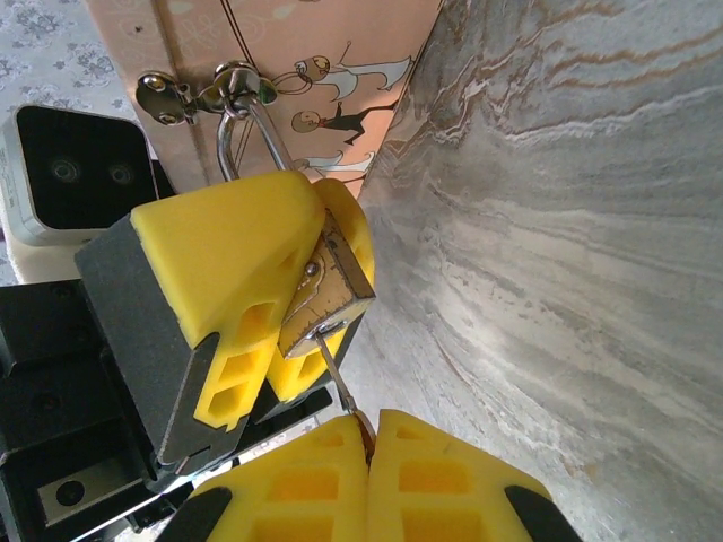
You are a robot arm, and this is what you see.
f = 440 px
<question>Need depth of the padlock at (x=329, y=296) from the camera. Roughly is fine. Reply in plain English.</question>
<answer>About 0.09 meters from the camera.</answer>
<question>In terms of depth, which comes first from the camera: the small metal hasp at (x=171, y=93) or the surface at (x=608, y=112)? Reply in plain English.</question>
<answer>The surface at (x=608, y=112) is nearer the lens.</answer>
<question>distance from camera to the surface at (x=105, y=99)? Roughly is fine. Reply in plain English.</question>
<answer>Roughly 0.61 meters from the viewpoint.</answer>
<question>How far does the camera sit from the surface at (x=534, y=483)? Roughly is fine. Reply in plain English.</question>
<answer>0.06 meters or so.</answer>
